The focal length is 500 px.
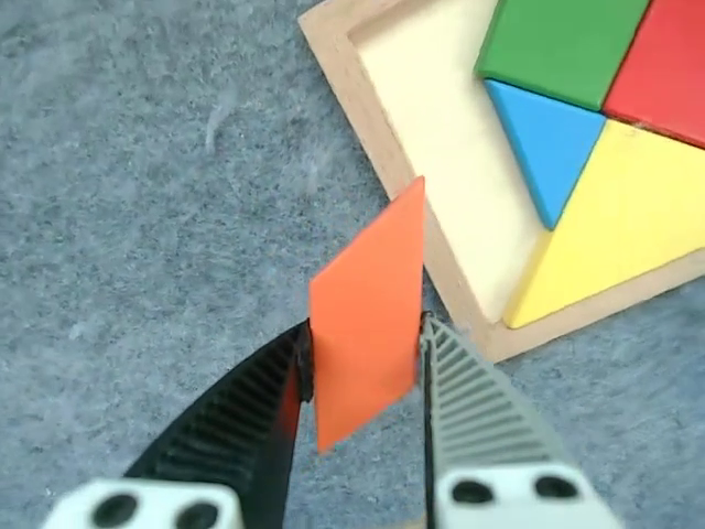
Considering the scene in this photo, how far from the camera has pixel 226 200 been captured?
0.156m

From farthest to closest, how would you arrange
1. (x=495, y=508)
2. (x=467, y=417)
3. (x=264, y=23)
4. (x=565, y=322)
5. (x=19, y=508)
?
(x=19, y=508)
(x=565, y=322)
(x=264, y=23)
(x=467, y=417)
(x=495, y=508)

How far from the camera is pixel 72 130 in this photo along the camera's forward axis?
0.150 metres

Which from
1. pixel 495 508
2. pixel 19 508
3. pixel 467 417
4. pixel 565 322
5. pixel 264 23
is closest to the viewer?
pixel 495 508

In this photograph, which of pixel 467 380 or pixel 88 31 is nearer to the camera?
pixel 467 380

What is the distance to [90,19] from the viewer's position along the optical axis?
139mm

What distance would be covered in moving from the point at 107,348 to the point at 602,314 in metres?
0.166

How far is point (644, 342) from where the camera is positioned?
0.556 ft

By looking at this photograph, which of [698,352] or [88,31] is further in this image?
[698,352]

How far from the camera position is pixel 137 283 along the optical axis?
167 mm

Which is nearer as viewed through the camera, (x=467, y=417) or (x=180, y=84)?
(x=467, y=417)

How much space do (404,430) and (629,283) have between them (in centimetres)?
9.1

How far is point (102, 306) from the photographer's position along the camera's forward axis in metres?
0.169

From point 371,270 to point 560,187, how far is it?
0.063 metres

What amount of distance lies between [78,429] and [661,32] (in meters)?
0.227

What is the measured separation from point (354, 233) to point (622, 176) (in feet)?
0.260

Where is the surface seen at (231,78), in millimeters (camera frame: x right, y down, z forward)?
(-34, -54, 143)

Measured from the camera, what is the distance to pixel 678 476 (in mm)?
189

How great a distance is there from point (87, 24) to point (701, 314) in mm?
209

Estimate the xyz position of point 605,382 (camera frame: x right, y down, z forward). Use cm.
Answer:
(8.9, 4.1, 17.6)

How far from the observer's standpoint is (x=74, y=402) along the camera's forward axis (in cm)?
18.3

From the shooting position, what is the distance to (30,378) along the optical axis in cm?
18.1

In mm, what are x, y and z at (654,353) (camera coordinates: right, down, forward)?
(104, 30, 171)
